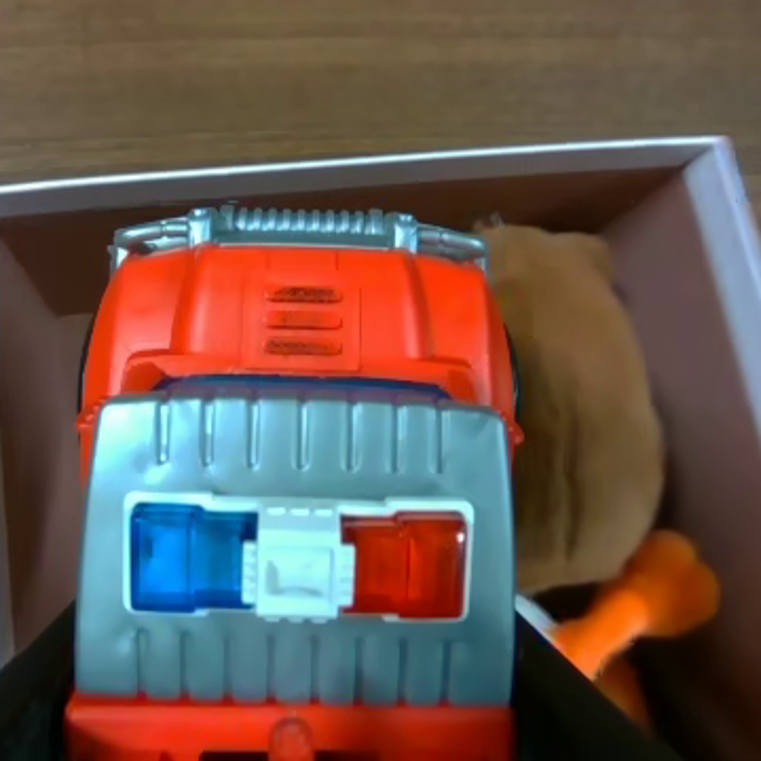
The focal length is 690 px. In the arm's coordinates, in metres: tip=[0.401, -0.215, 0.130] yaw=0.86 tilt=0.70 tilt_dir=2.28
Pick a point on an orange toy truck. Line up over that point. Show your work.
Orange toy truck: pixel (297, 381)
Where the gripper would land: (292, 625)
Gap right in the picture ≈ -0.003 m
Gap up in the picture ≈ 0.029 m
Picture right, in the arm's axes = (cos(yaw), sin(yaw)) = (cos(0.86), sin(0.86)) = (0.652, 0.758)
Picture up, in the arm's axes = (-sin(yaw), cos(yaw)) = (-0.758, 0.652)
Move = gap right × picture right + gap up × picture up = -0.003 × (0.652, 0.758) + 0.029 × (-0.758, 0.652) = (-0.024, 0.017) m
New position = tip + move = (0.401, -0.215) + (-0.024, 0.017) = (0.377, -0.198) m
Distance to move = √((-0.024)² + 0.017²) = 0.029 m
Lined up before the move (within 0.02 m)? 0.029 ≥ 0.02, so no
